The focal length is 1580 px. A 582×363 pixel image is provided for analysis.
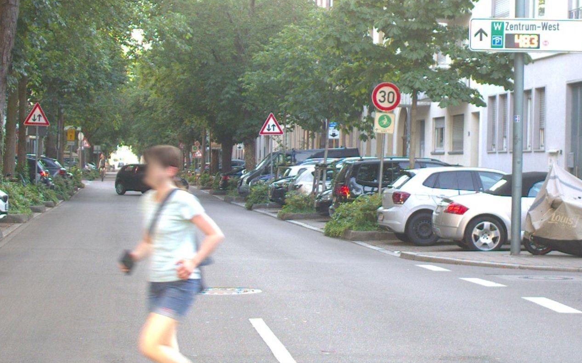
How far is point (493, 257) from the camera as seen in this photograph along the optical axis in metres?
23.5

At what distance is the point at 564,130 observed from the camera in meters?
41.6

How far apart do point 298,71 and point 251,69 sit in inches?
482

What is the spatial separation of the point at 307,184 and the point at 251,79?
19075 mm

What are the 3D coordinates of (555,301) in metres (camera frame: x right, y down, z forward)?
(2.71, 1.22, 16.13)

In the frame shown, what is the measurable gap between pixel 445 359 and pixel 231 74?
5370 cm

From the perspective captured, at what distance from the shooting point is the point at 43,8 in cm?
3687

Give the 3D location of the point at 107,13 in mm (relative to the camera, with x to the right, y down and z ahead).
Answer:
(-5199, -4764, 44834)

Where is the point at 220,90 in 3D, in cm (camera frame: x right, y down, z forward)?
(-336, -434, 7531)

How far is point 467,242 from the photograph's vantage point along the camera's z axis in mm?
28626

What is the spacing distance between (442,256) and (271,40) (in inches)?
1591

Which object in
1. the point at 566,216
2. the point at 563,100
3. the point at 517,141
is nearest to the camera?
the point at 566,216

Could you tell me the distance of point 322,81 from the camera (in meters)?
44.5

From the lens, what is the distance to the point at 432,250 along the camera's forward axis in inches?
978

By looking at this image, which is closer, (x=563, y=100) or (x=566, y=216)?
(x=566, y=216)

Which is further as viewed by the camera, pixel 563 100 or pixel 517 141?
pixel 517 141

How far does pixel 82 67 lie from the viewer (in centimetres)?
5353

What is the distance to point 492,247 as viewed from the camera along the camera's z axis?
84.7 feet

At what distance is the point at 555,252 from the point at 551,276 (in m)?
4.20

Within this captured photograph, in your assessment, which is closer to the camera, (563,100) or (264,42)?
(563,100)

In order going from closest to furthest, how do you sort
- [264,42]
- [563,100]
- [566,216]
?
1. [566,216]
2. [563,100]
3. [264,42]

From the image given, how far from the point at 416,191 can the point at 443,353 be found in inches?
650

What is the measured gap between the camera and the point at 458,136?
55437 millimetres
